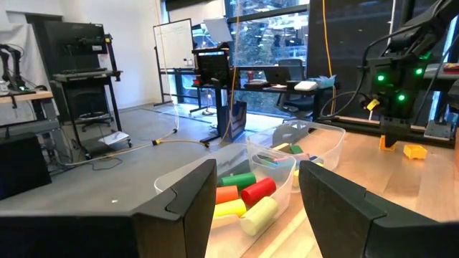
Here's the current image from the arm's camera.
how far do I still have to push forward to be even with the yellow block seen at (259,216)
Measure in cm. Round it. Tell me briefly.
Around 17 centimeters to go.
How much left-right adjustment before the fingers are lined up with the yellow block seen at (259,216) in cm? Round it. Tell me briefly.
Something like 3 centimeters to the right.
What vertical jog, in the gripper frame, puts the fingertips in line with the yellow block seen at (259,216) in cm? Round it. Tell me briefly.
Estimate: 17 centimeters down.
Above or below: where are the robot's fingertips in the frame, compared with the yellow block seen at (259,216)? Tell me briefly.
The robot's fingertips appear above the yellow block seen at (259,216) in the frame.
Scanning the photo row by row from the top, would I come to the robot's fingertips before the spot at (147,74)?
No.
